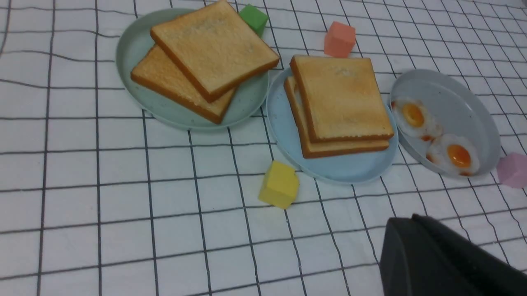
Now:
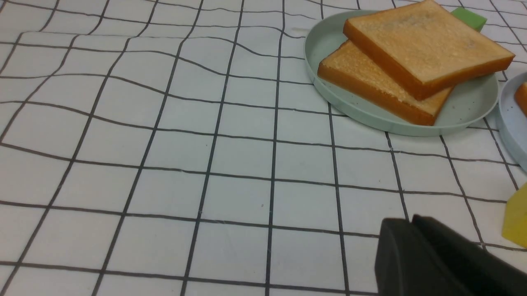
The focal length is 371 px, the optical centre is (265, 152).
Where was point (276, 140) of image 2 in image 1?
[98, 149]
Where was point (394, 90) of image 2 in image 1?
[192, 95]
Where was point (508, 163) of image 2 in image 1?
[270, 143]
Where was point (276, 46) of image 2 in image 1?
[92, 50]
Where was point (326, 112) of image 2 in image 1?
[140, 116]
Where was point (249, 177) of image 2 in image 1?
[79, 186]
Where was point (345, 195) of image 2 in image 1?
[155, 188]
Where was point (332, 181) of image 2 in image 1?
[145, 178]
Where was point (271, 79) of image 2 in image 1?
[90, 88]
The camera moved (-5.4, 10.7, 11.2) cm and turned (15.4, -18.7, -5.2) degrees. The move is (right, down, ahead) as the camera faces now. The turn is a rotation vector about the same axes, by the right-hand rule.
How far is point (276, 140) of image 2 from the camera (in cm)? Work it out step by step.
Match in image 1: (98, 149)
Lens distortion: small
Corrected for the turn = (98, 149) rotated by (-15.4, 18.7, 5.2) degrees = (223, 238)
Parallax in y = 238 - 140 = 98 px
Pixels from centre = 238 - 152 = 86 px
Depth = (focal length * move down - pixels from centre * move ahead) / parallax = (371 * 10.7 - 86 * 11.2) / 98 = (3969.7 - 963.2) / 98 = 3006.5 / 98 = 30.7 cm
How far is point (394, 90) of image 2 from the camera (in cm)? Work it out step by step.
Match in image 1: (192, 95)
Lens distortion: small
Corrected for the turn = (192, 95) rotated by (-15.4, 18.7, 5.2) degrees = (316, 195)
Parallax in y = 195 - 90 = 105 px
Pixels from centre = 195 - 152 = 43 px
Depth = (focal length * move down - pixels from centre * move ahead) / parallax = (371 * 10.7 - 43 * 11.2) / 105 = (3969.7 - 481.6) / 105 = 3488.1 / 105 = 33.2 cm
